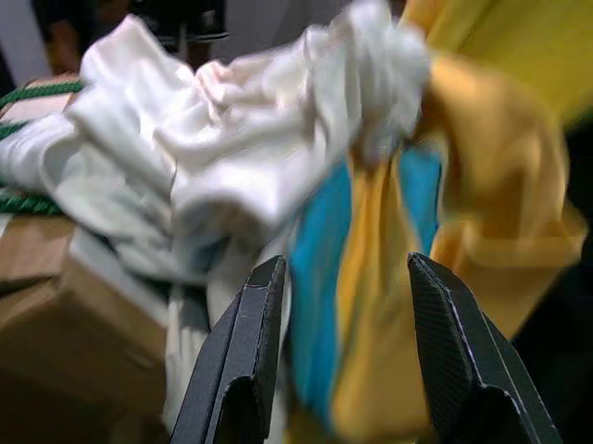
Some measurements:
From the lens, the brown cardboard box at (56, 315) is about 12.6 cm away.
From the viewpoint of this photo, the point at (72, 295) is 12.7 cm away.
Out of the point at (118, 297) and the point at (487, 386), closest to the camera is the point at (487, 386).
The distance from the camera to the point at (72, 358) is 14.0 cm.
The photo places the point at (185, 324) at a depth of 17.2 cm.
